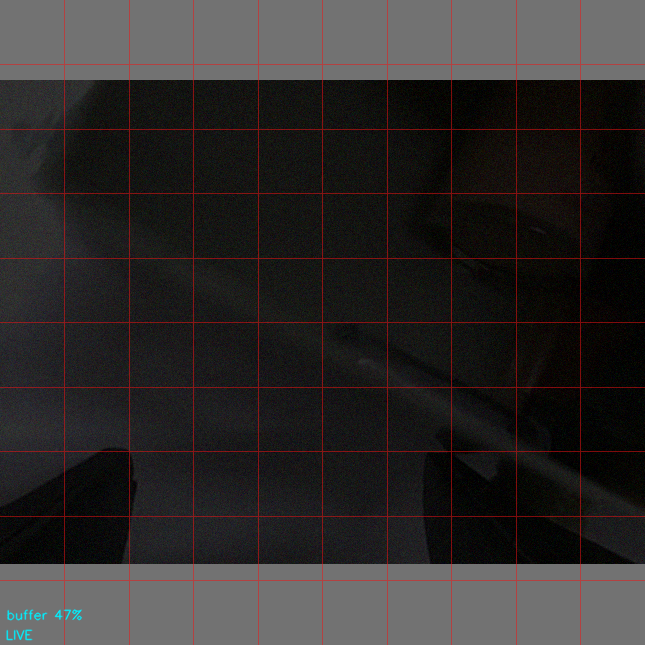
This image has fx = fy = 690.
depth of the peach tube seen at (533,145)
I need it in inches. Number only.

6.1

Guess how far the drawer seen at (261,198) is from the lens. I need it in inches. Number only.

7.0

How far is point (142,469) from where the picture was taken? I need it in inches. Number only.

6.3

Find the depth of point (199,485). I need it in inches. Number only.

6.5

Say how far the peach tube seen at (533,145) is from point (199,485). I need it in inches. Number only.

4.3

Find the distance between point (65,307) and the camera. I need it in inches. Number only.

6.2

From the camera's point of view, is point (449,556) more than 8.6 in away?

no

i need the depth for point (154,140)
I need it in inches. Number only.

6.6

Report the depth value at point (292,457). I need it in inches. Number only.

6.9

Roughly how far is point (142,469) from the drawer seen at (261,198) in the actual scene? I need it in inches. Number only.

2.9

